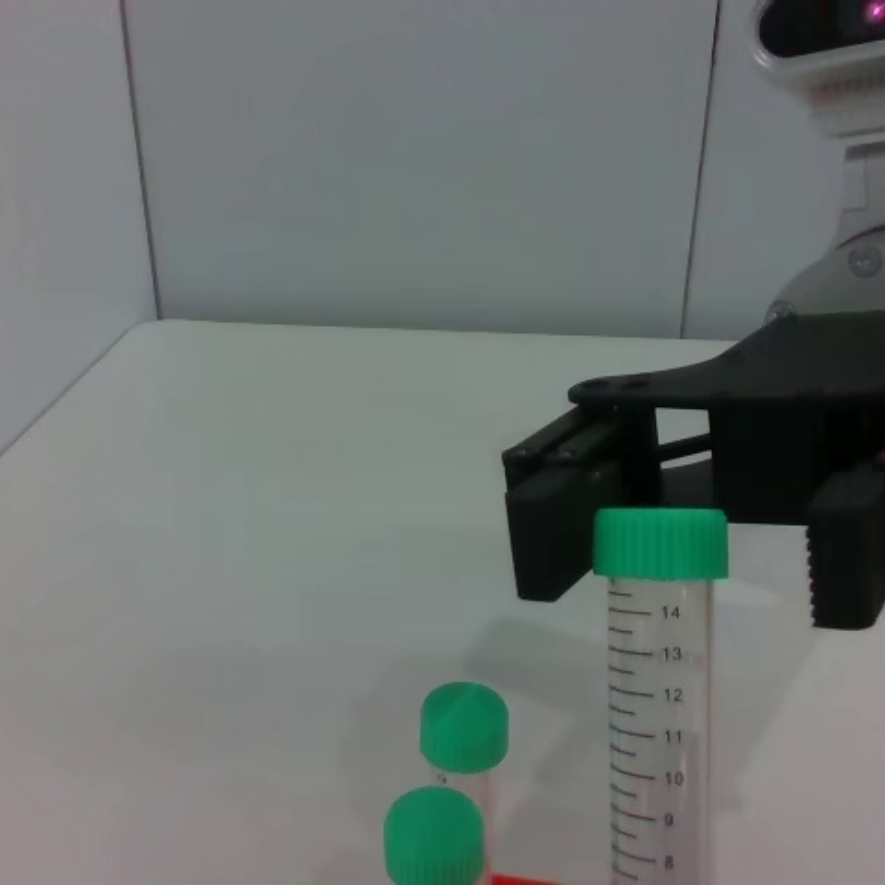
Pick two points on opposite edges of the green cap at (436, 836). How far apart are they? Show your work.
Real span ≈ 2.1 cm
Opposite edges: (384, 836), (483, 836)
Apparent span = 483 - 384 = 99 px
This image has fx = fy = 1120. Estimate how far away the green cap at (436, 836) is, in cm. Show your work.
Depth = focal length × real span / apparent span = 1120 × 2.1 / 99 = 23.8 cm
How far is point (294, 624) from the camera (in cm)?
49.0
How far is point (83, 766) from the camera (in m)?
0.41
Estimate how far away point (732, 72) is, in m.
0.72
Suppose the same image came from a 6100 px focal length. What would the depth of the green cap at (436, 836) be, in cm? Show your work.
Depth = focal length × real span / apparent span = 6100 × 2.1 / 99 = 129.4 cm
